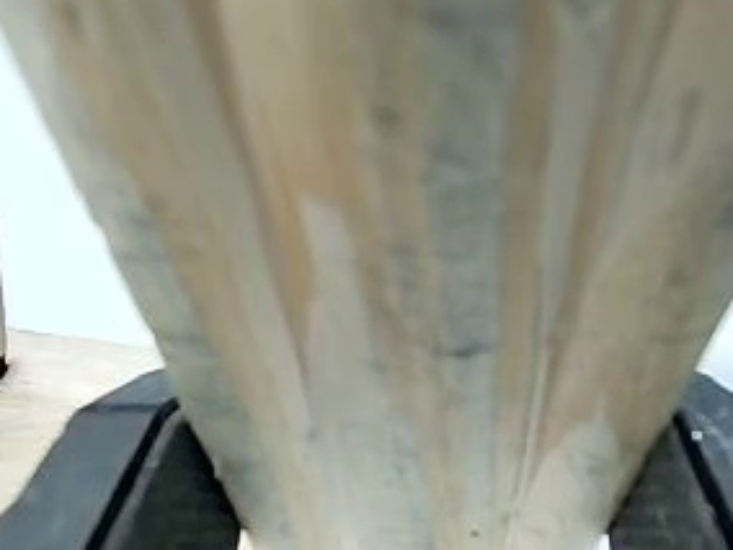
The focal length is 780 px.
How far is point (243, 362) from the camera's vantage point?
0.062 m

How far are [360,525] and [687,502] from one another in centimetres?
3.2

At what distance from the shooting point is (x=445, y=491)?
0.070m

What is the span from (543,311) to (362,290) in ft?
0.043

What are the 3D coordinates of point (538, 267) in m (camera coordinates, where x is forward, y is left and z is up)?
(0.053, -0.012, 0.001)

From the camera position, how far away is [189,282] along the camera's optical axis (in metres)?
0.058

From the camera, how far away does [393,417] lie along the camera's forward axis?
0.205 feet

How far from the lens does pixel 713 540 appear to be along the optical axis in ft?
0.190

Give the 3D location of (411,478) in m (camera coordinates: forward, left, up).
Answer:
(0.068, -0.004, -0.018)

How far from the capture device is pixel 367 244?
53 mm

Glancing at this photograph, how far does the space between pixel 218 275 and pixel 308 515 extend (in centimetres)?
3.2

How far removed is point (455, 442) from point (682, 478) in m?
0.020

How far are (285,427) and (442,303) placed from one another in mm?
20

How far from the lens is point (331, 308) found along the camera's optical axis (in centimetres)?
5.6

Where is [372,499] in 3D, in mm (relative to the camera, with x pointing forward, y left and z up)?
(72, -1, -21)

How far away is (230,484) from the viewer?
7.8 cm

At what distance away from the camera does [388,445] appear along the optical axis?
65 millimetres
